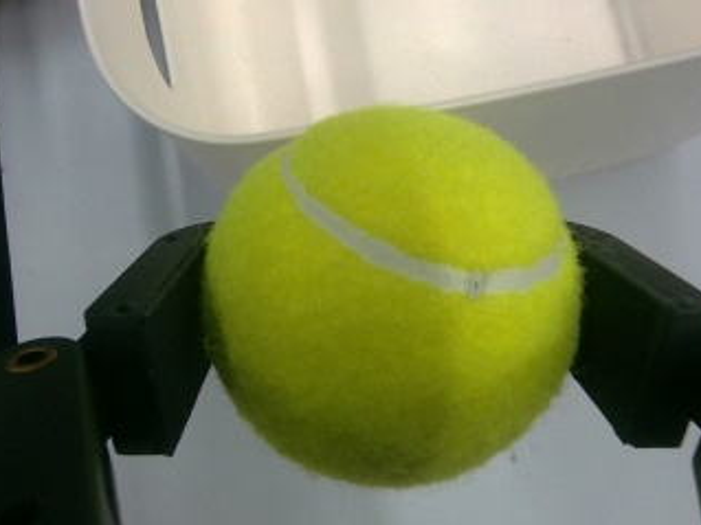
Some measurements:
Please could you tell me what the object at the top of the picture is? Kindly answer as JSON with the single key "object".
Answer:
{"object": "white plastic container"}
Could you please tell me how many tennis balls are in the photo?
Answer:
There is one tennis ball in the photo.
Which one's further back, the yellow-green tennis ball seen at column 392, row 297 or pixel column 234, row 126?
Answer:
pixel column 234, row 126
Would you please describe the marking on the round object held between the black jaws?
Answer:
It has a curved whitish line running across its fuzzy surface.
